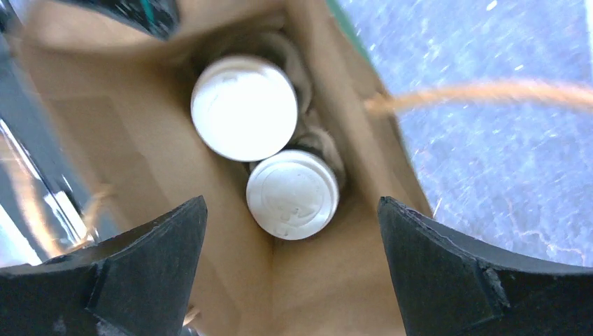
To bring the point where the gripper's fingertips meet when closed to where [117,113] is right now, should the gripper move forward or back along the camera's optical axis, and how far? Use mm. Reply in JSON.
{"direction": "forward", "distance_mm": 28}

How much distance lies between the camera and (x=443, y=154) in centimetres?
44.5

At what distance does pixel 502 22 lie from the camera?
0.418 metres

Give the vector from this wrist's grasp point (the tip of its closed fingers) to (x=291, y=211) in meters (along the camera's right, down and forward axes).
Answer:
(-0.001, 0.024, 0.140)

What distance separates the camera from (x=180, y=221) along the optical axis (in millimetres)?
115

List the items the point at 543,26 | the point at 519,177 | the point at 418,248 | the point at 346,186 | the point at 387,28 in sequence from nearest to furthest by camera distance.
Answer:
the point at 418,248, the point at 346,186, the point at 387,28, the point at 543,26, the point at 519,177

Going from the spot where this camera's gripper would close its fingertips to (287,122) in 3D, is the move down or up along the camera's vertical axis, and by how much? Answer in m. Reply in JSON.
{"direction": "up", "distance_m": 0.056}

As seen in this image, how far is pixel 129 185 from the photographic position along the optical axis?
6.53 inches

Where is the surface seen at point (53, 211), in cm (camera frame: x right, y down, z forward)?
(-29.6, 5.1, 36.7)

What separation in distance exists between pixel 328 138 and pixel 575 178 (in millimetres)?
476

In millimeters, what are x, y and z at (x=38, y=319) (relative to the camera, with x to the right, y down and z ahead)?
(-47, 28, 55)

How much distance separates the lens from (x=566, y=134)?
474 mm

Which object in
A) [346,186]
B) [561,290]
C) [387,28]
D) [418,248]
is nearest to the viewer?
[561,290]

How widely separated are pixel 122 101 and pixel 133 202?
6.6 cm

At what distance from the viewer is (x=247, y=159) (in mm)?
271

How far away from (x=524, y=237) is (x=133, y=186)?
1.938ft

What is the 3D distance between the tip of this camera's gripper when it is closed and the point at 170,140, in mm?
117

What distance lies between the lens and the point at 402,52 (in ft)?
1.321

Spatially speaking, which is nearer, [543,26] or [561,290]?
[561,290]

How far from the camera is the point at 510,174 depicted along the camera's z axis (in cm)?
47.2

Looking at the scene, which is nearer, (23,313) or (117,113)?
(23,313)

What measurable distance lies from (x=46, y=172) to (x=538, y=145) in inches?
27.12

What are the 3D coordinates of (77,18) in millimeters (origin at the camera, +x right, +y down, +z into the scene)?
(-98, -68, 136)

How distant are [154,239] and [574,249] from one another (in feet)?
2.295

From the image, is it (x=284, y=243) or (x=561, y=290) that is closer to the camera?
(x=561, y=290)

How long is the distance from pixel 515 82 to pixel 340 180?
13.31 inches

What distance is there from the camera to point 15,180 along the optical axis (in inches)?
13.88
